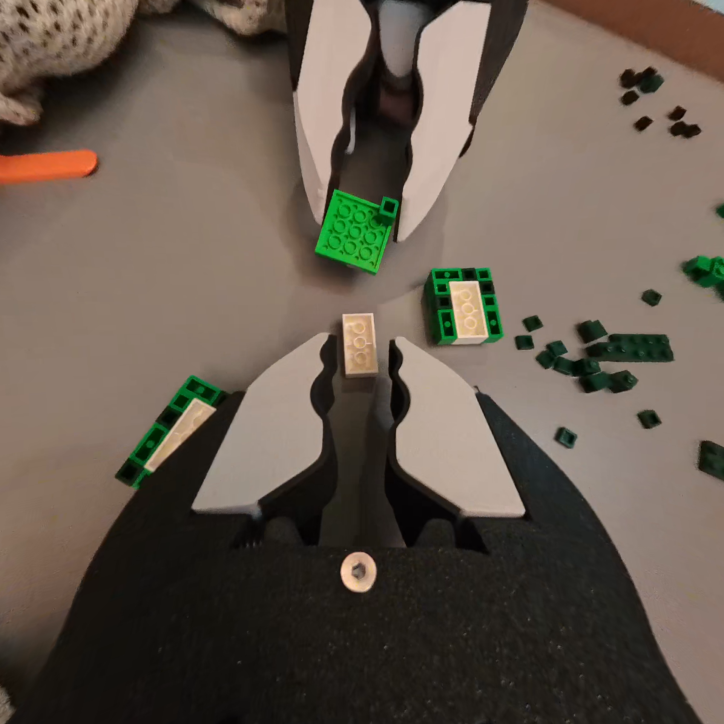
In this image, the depth of the spot at pixel (509,539) is roughly 5.8 cm.
The spot at pixel (83,120) is at a depth of 19.8 cm.
Taking depth into account, the spot at pixel (597,464) and the spot at pixel (509,539) are 13.4 cm apart.
The straight-line distance between the spot at pixel (222,195) and the spot at pixel (691,471) is 30.2 cm.
The estimated depth of the spot at pixel (345,200) from the camera is 15.1 cm.
